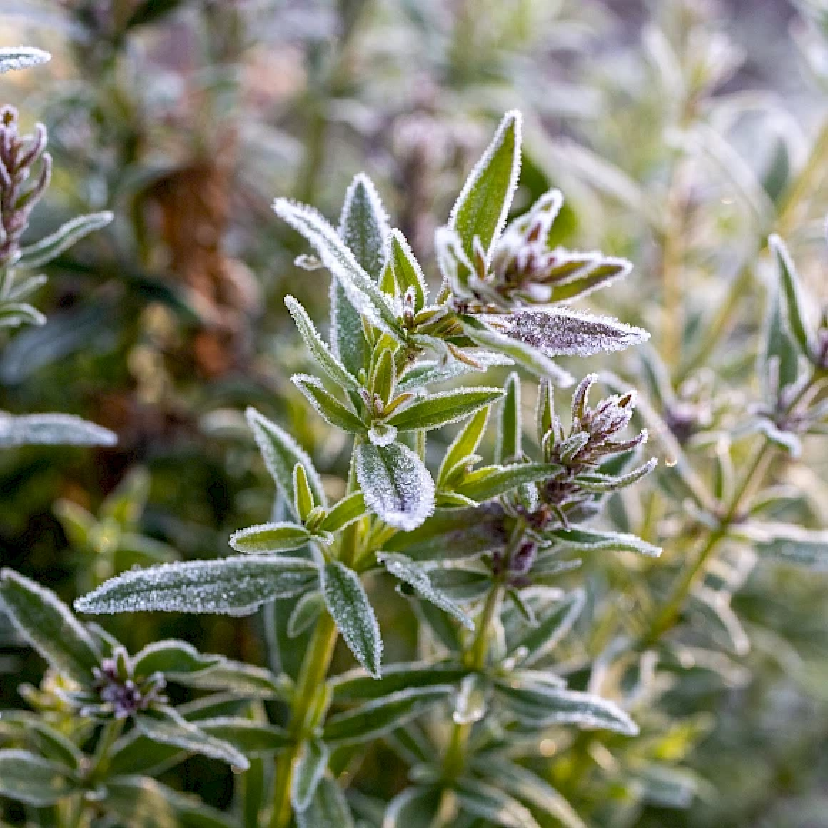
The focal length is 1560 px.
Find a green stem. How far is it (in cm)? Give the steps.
Location: (304, 713)
Opposite edges: (273, 827), (327, 613)
Size in the image = √((327 − 273)² + (827 − 613)²) = 221 px
True size ≈ 2.4 cm
Depth = focal length × true size / size in the image = 1560 × 2.4 / 221 = 16.9 cm
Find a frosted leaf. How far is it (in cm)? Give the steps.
Location: (203, 587)
Opposite edges: (74, 604), (314, 576)
Size in the image = √((314 − 74)² + (604 − 576)²) = 242 px
True size ≈ 2.4 cm
Depth = focal length × true size / size in the image = 1560 × 2.4 / 242 = 15.5 cm
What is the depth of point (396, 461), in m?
0.145
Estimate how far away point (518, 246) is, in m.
0.132
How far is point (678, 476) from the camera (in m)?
0.188
